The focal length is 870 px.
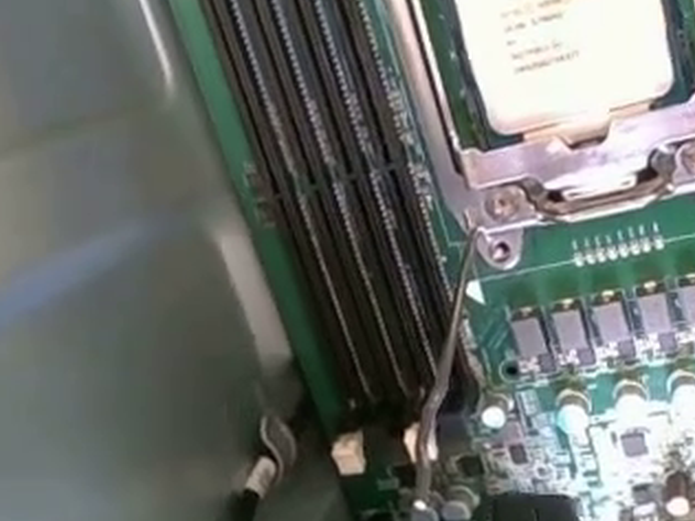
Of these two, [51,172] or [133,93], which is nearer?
[51,172]

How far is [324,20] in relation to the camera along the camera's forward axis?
0.680ft

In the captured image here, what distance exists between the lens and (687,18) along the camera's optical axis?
178mm

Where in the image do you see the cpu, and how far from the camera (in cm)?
[561,25], 18.4 cm

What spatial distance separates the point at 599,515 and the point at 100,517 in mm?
129

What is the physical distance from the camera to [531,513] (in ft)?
0.44

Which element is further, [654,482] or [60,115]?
[654,482]

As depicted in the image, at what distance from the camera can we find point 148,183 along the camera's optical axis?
0.20 m

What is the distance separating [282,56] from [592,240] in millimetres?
86

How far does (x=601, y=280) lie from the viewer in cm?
20.5

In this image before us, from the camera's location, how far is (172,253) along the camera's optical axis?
0.682 ft

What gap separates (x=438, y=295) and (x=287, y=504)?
0.07 metres

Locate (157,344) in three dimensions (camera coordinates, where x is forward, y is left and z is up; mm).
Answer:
(197, 41, -18)

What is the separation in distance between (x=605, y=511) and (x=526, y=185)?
9.3 centimetres

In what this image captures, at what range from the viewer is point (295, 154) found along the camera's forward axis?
217mm

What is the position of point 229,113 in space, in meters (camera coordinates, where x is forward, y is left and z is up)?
(0.222, 0.029, 0.037)

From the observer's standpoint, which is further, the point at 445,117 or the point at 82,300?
the point at 445,117

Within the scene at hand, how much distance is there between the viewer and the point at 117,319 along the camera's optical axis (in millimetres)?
186
